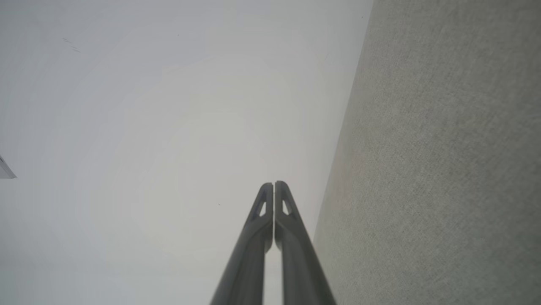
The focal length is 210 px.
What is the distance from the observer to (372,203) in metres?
0.25

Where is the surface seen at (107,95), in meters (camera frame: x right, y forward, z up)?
(-0.377, 0.470, 0.131)

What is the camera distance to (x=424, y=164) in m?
0.17

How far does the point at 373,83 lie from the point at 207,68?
1.176 feet

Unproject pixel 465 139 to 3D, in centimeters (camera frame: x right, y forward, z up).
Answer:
(13.0, 13.6, 0.9)

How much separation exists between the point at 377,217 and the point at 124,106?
22.08 inches

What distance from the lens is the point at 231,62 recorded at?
0.47 metres

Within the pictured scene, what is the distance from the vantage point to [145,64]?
45.0 cm

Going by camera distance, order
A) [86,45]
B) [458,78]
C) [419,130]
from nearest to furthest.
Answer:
[458,78]
[419,130]
[86,45]

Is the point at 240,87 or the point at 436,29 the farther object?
the point at 240,87

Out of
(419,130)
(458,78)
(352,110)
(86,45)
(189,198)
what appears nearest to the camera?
(458,78)

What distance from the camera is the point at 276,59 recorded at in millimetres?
477

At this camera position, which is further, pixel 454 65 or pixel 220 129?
pixel 220 129

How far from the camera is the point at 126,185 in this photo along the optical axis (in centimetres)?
58.4

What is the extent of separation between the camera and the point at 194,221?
66.1cm

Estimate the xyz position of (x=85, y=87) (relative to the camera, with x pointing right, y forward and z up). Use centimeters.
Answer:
(-42.2, 45.8, 14.6)

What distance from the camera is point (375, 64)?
263 millimetres

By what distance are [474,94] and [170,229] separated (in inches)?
29.93

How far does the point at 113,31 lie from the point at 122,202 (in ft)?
1.50

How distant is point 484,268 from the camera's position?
122 mm

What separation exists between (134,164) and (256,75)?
1.325 feet

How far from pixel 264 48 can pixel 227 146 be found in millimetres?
257

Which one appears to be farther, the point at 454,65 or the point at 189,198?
the point at 189,198
